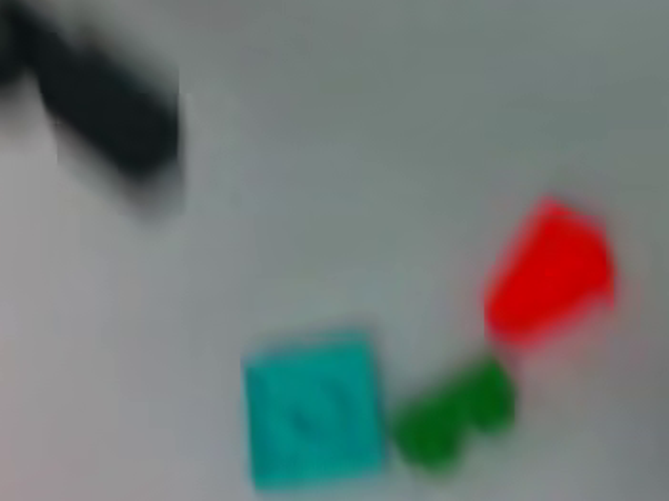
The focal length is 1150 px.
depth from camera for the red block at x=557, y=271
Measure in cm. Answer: Estimated at 28.5 centimetres.
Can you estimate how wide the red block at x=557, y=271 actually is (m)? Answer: Probably around 0.024 metres.
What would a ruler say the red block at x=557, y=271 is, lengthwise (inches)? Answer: Somewhere around 1.4 inches.
